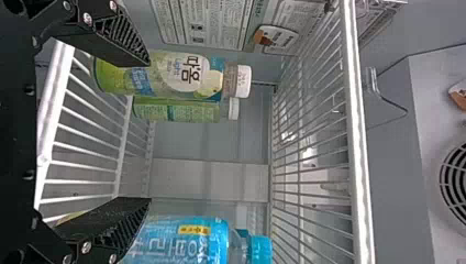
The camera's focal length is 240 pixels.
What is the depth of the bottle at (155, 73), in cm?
26.4
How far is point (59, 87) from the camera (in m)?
0.21
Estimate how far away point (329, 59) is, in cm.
29.9
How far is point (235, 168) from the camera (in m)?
0.54
